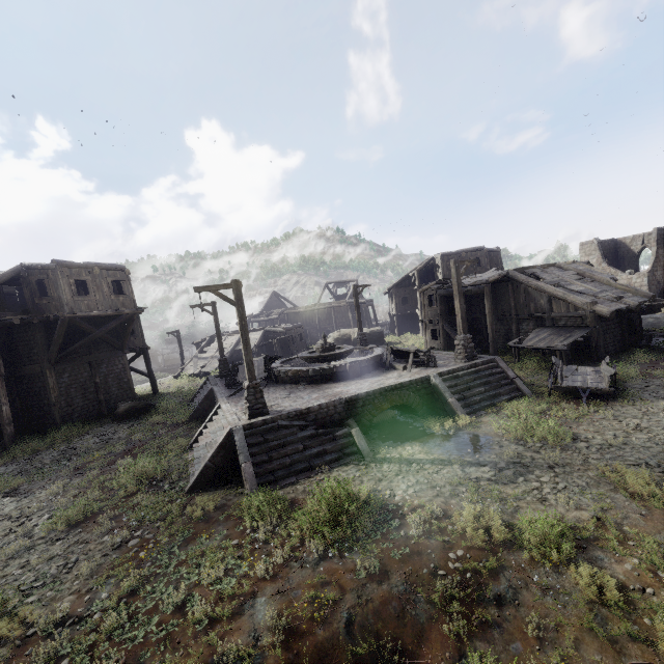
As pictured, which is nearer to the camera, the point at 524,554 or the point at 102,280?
the point at 524,554

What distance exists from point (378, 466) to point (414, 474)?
1143 mm

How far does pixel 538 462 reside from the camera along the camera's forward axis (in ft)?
29.7

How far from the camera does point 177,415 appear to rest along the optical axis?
723 inches

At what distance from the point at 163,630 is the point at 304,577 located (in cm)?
244

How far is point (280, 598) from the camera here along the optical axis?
589cm

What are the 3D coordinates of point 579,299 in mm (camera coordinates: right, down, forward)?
(14103, -1863, 18922)

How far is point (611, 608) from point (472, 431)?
656 cm

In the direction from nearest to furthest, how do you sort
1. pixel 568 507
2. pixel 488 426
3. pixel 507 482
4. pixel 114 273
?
pixel 568 507
pixel 507 482
pixel 488 426
pixel 114 273

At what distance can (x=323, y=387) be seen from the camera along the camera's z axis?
14531 mm

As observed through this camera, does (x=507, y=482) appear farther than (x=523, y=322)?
No

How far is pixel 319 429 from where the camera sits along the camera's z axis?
11.7 metres

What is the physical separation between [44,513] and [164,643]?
7.64 m

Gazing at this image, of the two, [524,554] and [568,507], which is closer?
[524,554]

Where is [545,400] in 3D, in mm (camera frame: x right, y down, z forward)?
(8469, 2741, 13188)

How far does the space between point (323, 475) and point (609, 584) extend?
6618 millimetres

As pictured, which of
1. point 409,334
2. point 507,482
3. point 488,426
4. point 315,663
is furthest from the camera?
point 409,334

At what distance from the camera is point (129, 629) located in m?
5.67

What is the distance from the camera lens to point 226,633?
5.36 meters

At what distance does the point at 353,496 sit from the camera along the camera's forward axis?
26.3 feet

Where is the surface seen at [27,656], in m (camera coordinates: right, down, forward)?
(-5.00, 5.33, 5.45)

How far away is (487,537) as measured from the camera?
661 cm

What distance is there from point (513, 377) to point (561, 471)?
6.58 metres
